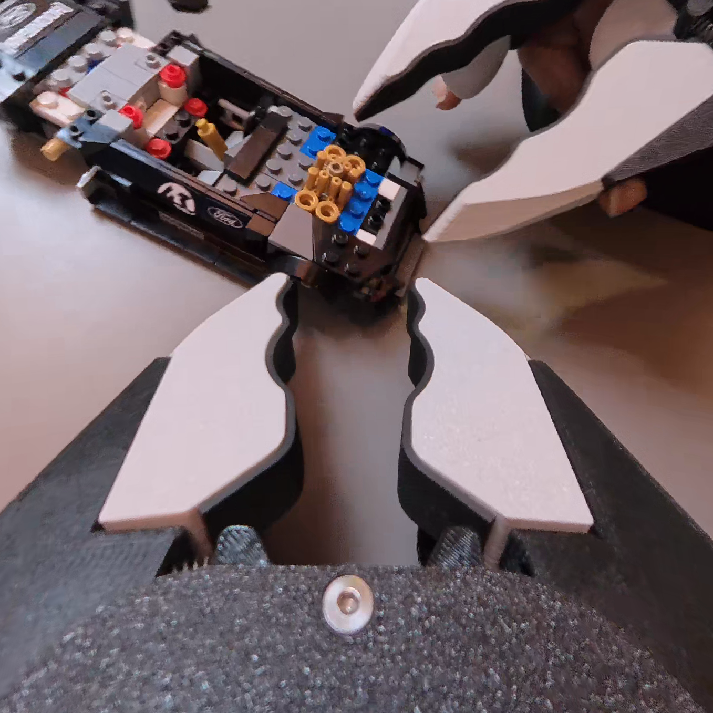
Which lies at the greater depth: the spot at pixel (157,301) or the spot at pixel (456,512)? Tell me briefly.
The spot at pixel (157,301) sits farther back.
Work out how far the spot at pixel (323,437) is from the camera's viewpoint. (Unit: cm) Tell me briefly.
Roughly 14.7 cm from the viewpoint.
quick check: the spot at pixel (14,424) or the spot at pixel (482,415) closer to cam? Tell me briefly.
It's the spot at pixel (482,415).
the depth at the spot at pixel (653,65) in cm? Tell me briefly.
Approximately 11.2 cm.
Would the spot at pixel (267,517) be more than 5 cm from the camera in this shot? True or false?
True.
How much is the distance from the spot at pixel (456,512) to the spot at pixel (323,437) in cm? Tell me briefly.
About 8.2 cm apart.
